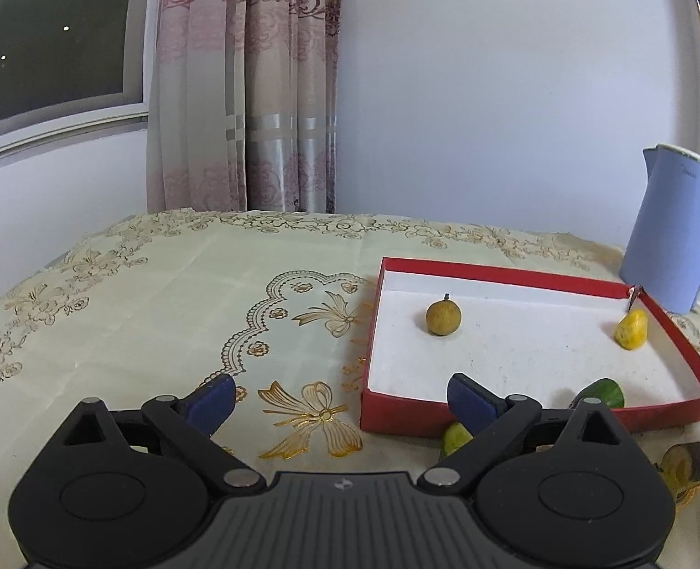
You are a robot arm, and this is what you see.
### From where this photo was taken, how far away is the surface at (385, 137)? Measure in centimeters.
Around 115.3 cm

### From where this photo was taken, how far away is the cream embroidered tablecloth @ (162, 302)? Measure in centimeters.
Around 31.4 cm

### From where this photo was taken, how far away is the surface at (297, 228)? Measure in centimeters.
Around 51.1 cm

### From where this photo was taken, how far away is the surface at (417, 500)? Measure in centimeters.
Around 5.4 cm

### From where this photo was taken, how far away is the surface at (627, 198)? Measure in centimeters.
Around 82.8 cm

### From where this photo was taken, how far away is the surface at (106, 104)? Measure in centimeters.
Around 63.2 cm

